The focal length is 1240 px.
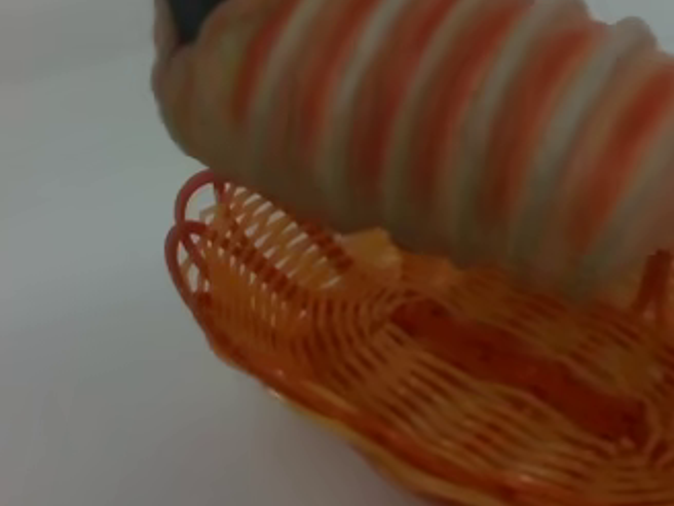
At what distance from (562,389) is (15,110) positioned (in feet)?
0.83

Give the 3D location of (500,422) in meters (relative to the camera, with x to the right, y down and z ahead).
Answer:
(0.042, 0.044, 0.319)

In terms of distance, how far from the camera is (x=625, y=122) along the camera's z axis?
252 mm

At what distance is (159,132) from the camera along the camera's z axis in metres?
0.45

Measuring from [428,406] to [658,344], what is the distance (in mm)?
64

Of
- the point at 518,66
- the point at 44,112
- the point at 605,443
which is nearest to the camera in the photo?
the point at 518,66

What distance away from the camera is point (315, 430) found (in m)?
0.33

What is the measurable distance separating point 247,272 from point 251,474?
0.06 m

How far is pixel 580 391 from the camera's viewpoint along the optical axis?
322 millimetres

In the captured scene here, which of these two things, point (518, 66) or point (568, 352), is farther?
point (568, 352)

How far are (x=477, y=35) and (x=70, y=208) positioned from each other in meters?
0.20

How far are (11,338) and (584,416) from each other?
16.8cm

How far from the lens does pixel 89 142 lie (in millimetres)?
454

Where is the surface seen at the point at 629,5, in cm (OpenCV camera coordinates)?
(11.8, -10.0, 49.6)

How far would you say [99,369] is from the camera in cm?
35.7

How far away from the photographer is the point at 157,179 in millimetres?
431

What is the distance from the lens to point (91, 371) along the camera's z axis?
35.7cm

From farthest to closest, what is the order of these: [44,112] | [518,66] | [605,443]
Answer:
[44,112] > [605,443] > [518,66]

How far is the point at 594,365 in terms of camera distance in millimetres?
328

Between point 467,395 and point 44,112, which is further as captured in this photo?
point 44,112

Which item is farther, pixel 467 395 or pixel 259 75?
pixel 467 395

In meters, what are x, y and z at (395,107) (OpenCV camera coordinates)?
(0.012, -0.031, 0.262)

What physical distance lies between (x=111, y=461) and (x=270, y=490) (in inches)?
1.73
